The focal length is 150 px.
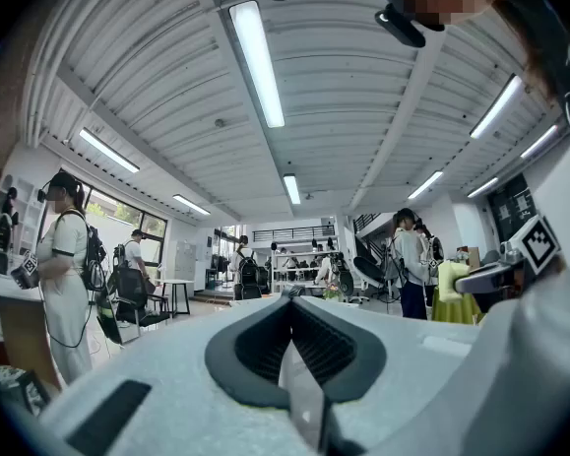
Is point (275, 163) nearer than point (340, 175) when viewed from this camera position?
Yes

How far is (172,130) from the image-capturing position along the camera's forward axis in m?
1.618

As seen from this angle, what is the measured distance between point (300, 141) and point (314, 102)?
65.5 centimetres

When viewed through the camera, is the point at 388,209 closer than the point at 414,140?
No

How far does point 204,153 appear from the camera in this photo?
7.090 ft

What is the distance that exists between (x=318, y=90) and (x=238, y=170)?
1.947m

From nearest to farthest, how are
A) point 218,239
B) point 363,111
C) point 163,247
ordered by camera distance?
point 363,111, point 163,247, point 218,239

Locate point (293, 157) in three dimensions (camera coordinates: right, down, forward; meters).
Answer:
(0.148, -1.224, 2.402)

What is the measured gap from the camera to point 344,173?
112.25 inches

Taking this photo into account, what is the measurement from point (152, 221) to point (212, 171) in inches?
109.16

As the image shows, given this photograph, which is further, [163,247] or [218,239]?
[218,239]

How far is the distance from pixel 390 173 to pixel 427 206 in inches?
104.99

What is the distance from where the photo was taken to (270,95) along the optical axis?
3.520 feet

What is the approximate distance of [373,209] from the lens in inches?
167.34

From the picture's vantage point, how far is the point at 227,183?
3.093m

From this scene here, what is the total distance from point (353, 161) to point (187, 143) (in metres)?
2.865

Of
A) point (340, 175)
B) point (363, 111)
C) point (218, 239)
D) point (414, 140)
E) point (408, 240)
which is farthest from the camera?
point (218, 239)

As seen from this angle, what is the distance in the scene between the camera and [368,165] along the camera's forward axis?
256.0cm

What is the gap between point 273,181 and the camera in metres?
3.088

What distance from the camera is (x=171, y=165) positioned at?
2.285m

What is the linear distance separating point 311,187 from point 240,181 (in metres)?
1.620

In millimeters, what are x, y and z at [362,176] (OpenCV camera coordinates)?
(1701, -1122, 2917)

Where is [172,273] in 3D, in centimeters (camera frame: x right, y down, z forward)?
(-326.7, 133.2, 368.3)
